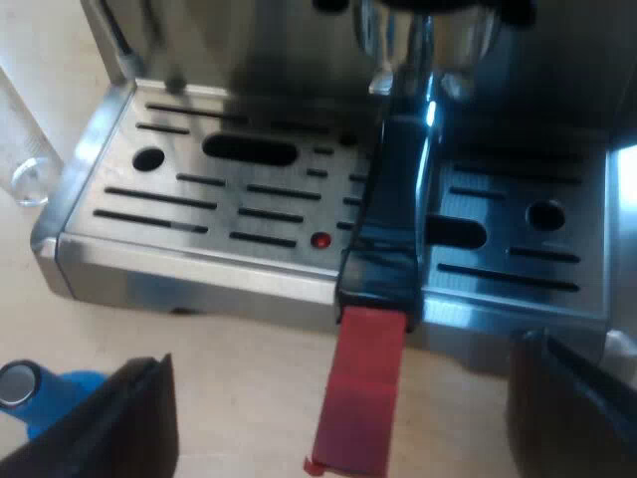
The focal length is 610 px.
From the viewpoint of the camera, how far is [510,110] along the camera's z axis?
1.098 feet

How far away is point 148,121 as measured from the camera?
368 millimetres

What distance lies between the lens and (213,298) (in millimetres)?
324

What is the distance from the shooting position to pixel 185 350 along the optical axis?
0.35 metres

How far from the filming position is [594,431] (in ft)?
0.27

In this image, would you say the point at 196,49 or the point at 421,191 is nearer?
the point at 421,191

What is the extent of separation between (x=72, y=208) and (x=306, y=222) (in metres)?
0.13

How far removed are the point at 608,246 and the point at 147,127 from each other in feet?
0.87

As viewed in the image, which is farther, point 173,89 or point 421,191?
point 173,89

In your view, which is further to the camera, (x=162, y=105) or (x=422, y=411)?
(x=162, y=105)

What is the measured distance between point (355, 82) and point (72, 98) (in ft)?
0.79

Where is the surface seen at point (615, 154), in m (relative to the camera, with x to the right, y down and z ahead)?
(0.155, -0.051, 0.329)

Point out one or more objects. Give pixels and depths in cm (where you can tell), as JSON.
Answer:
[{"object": "blue tamper", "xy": [40, 393], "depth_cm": 27.7}, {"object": "clear glass", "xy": [20, 139]}]

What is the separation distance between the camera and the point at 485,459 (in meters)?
0.31

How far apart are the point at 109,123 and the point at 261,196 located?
0.11 metres

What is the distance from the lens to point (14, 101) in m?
0.37

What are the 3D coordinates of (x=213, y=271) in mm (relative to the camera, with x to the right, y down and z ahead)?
(-59, 11, 316)

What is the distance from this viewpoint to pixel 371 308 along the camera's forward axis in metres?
0.18
